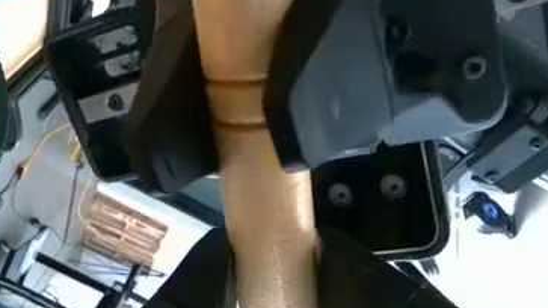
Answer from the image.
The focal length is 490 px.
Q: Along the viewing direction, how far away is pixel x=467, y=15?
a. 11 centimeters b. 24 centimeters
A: a
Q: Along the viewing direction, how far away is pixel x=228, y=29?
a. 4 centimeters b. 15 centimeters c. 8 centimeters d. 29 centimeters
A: c
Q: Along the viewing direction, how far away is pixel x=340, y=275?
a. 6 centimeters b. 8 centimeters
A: b
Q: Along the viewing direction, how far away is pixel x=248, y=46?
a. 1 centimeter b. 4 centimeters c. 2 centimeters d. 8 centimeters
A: d
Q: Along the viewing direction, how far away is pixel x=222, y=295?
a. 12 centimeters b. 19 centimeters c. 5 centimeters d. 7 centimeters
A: d
